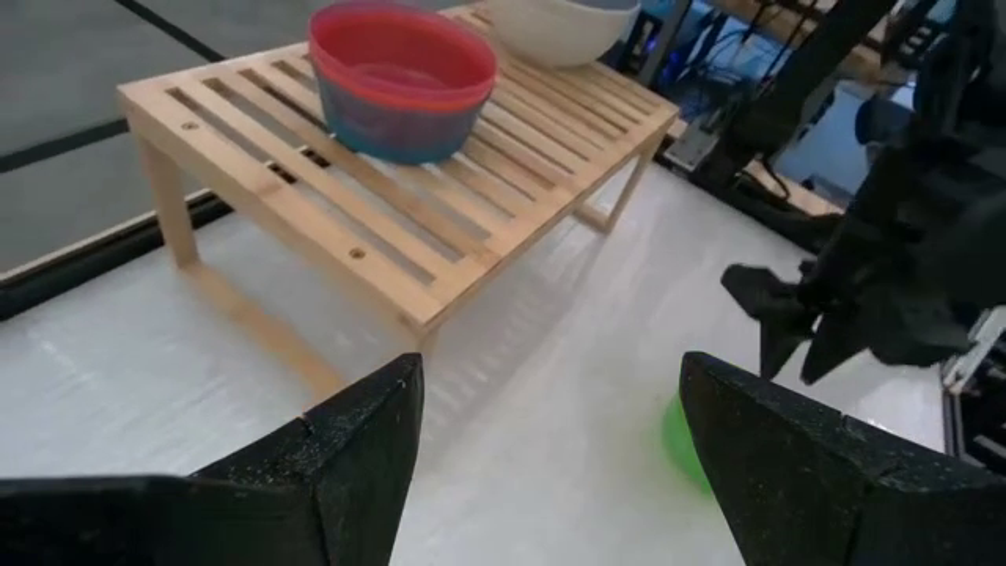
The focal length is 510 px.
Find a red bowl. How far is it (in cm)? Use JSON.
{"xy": [406, 71], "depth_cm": 36.3}
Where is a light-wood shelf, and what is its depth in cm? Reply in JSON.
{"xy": [393, 187], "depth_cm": 32.1}
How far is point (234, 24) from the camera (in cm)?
244.0
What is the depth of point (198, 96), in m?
0.33
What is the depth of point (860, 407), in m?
0.57
